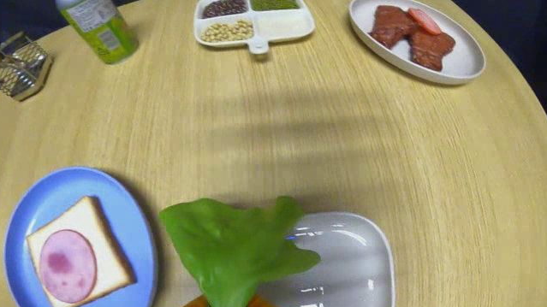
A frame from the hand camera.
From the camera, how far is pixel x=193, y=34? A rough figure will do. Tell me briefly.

Approximately 0.37 meters.

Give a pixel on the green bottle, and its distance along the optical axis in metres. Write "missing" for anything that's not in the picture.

x=96, y=15, 0.26 meters

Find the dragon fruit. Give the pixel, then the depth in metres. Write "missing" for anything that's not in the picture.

missing

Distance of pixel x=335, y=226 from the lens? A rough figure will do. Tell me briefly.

It's roughly 0.22 meters from the lens.

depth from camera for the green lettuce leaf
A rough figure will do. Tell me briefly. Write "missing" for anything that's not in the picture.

Estimated at 0.14 meters.

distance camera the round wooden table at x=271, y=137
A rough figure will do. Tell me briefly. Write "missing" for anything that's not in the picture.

0.28 meters from the camera.

